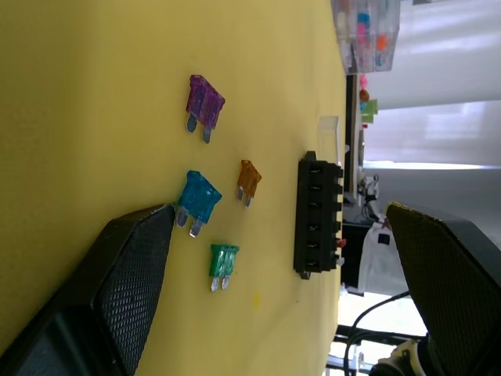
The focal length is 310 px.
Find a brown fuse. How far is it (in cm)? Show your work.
Position in the image: (248, 179)
Opposite edges: (245, 206), (252, 164)
Apparent size = √((252 - 245)² + (206 - 164)²) = 43 px
Physical size ≈ 2.1 cm
Distance from the camera = focal length × physical size / apparent size = 310 × 2.1 / 43 = 15.1 cm
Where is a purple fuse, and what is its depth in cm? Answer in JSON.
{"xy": [203, 103], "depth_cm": 10.9}
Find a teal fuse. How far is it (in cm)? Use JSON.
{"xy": [197, 200], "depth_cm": 10.8}
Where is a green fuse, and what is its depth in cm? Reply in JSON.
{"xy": [223, 262], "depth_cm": 12.7}
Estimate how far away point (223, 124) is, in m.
0.129
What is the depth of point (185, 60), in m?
0.101
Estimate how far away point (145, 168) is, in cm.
8.7
